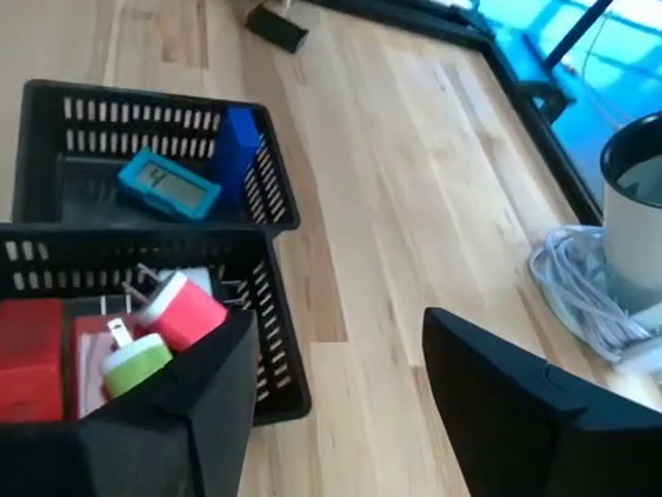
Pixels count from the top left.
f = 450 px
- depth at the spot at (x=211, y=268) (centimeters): 26.7
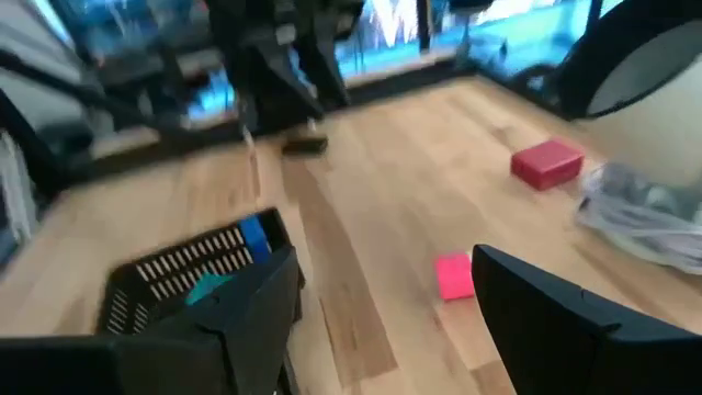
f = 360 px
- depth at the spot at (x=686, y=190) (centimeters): 24.1
